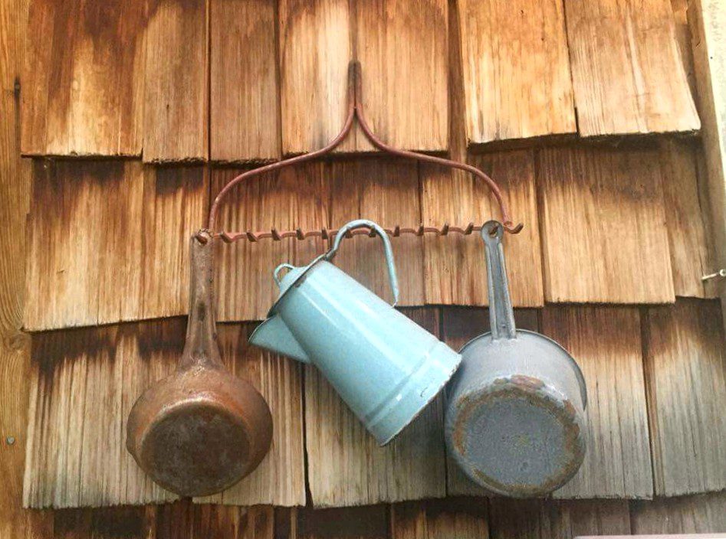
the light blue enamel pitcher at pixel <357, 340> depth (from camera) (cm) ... 105.0
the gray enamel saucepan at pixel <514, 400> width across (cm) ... 15.6
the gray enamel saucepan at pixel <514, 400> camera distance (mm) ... 1031
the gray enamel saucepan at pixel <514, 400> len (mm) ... 309
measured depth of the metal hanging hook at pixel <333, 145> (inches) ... 45.2
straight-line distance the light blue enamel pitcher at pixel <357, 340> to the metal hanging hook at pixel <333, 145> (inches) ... 10.0
